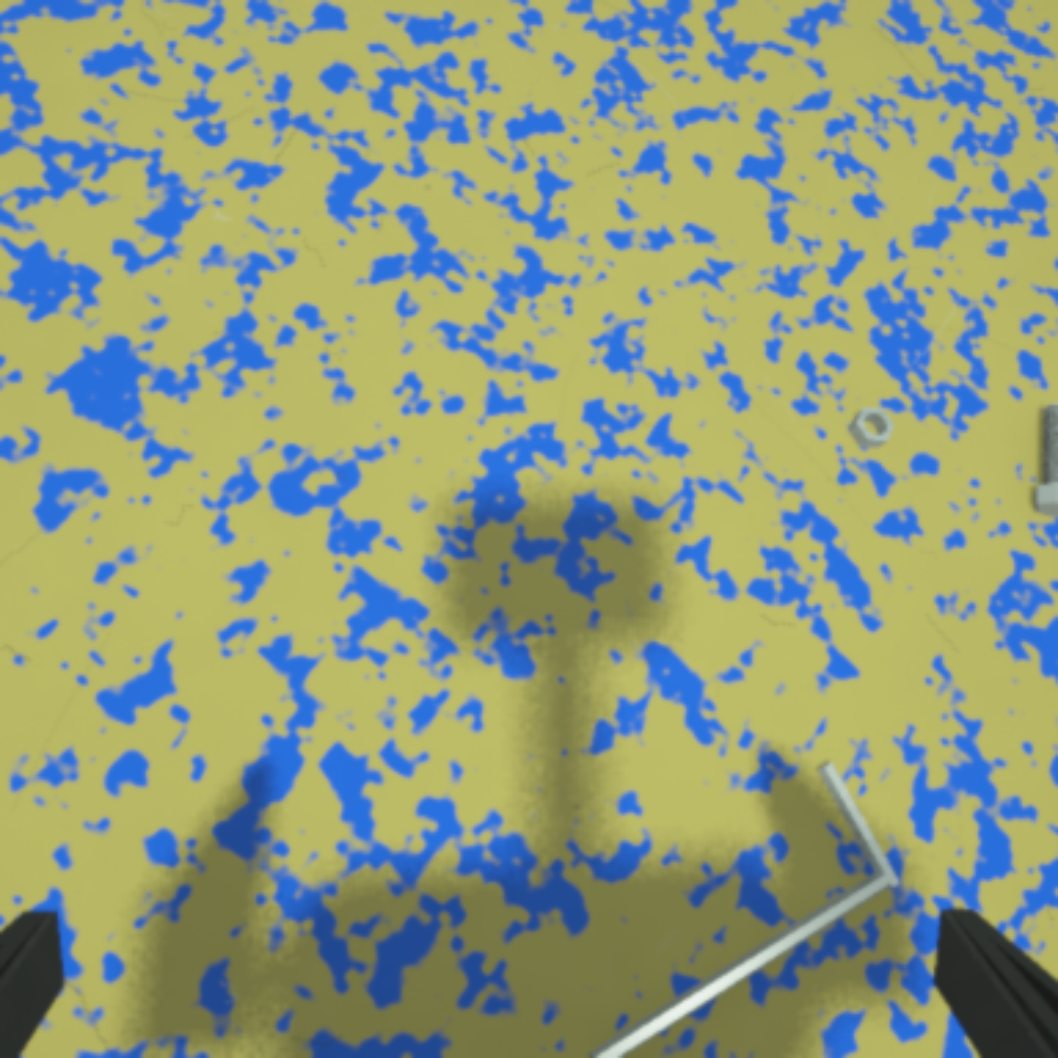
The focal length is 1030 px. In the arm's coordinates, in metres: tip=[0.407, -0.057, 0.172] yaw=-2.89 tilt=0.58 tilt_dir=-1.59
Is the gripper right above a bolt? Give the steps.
Bolt: at (1056, 486)
Going straight down, the gripper lands at: (415, 922)
Gap right in the picture: about 0.170 m
Gap up in the picture: about 0.109 m
Picture right, in the arm's axes = (cos(yaw), sin(yaw)) = (cos(-2.89), sin(-2.89)) = (-0.969, -0.249)
Picture up, in the arm's axes = (-sin(yaw), cos(yaw)) = (0.249, -0.969)
Move = gap right * picture right + gap up * picture up = 0.170 * (-0.969, -0.249) + 0.109 * (0.249, -0.969) = (-0.138, -0.148) m
Target = tip + move = (0.407, -0.057) + (-0.138, -0.148) = (0.269, -0.205) m
Length of the move = sqrt((-0.138)^2 + (-0.148)^2) = 0.202 m
Lined up (within 0.02 m)? 0.202 >= 0.02, so no
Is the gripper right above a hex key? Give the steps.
Hex key: at (775, 943)
Going straight down, the gripper lands at: (415, 922)
Gap right in the picture: about 0.081 m
Gap up in the picture: about -0.005 m
Picture right, in the arm's axes = (cos(yaw), sin(yaw)) = (cos(-2.89), sin(-2.89)) = (-0.969, -0.249)
Picture up, in the arm's axes = (-sin(yaw), cos(yaw)) = (0.249, -0.969)
Move = gap right * picture right + gap up * picture up = 0.081 * (-0.969, -0.249) + (-0.005) * (0.249, -0.969) = (-0.080, -0.015) m
Target = tip + move = (0.407, -0.057) + (-0.080, -0.015) = (0.327, -0.072) m
Length of the move = sqrt((-0.080)^2 + (-0.015)^2) = 0.081 m
Lined up (within 0.02 m)? 0.081 >= 0.02, so no
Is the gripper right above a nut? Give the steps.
Nut: at (877, 422)
Going straight down, the gripper lands at: (415, 922)
Gap right in the picture: about 0.125 m
Gap up in the picture: about 0.128 m
Picture right, in the arm's axes = (cos(yaw), sin(yaw)) = (cos(-2.89), sin(-2.89)) = (-0.969, -0.249)
Picture up, in the arm's axes = (-sin(yaw), cos(yaw)) = (0.249, -0.969)
Move = gap right * picture right + gap up * picture up = 0.125 * (-0.969, -0.249) + 0.128 * (0.249, -0.969) = (-0.089, -0.155) m
Target = tip + move = (0.407, -0.057) + (-0.089, -0.155) = (0.318, -0.212) m
Length of the move = sqrt((-0.089)^2 + (-0.155)^2) = 0.179 m
Lined up (within 0.02 m)? 0.179 >= 0.02, so no
